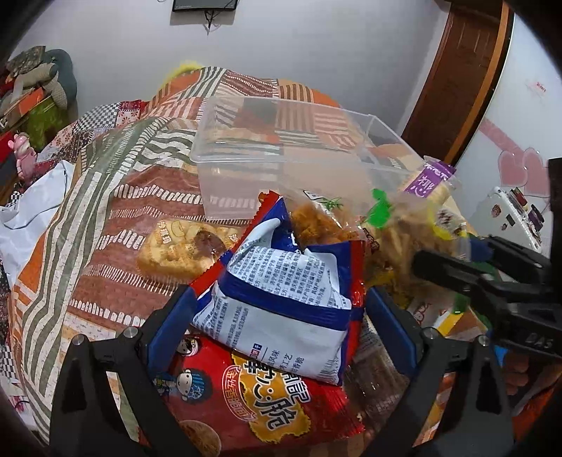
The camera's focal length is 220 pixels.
The spot at pixel (x=290, y=311) lies at roughly 9cm from the camera.
Of the spot at pixel (x=457, y=158) and the spot at pixel (x=290, y=257), the more remote from the camera is the spot at pixel (x=457, y=158).
The range from the camera to the spot at pixel (x=164, y=295) is 14cm.
distance from the spot at pixel (x=289, y=146) to the spot at pixel (x=190, y=96) is roughly 36cm
Of the pair the spot at pixel (x=190, y=96) and the spot at pixel (x=289, y=146), the one farther out is the spot at pixel (x=190, y=96).
Relative to the camera, the spot at pixel (x=233, y=227) sits at a depth of 16cm.
The distance of the spot at pixel (x=290, y=311) from the spot at pixel (x=457, y=158) is about 148cm.
